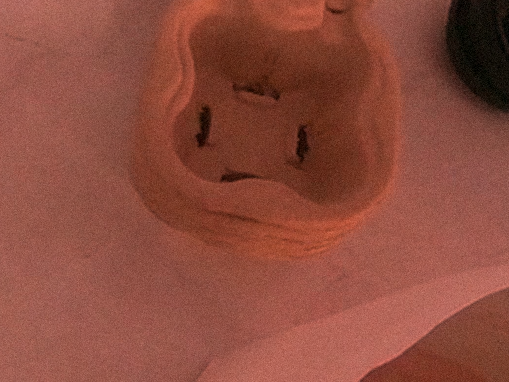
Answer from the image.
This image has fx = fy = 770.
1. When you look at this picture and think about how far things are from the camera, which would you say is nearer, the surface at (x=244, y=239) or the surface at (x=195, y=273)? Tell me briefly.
the surface at (x=244, y=239)
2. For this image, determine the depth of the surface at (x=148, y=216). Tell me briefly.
36.7 cm.
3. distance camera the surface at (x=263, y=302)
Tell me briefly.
Roughly 37.0 cm from the viewpoint.
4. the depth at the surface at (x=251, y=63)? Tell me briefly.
I'd estimate 35.1 cm.
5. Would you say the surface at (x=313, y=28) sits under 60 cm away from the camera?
yes
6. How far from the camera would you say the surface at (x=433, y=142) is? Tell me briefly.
It's about 43.7 cm away.
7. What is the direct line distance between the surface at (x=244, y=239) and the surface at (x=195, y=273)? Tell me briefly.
I get 5.8 cm.
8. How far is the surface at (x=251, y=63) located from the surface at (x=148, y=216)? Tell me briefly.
It comes to 8.7 cm.
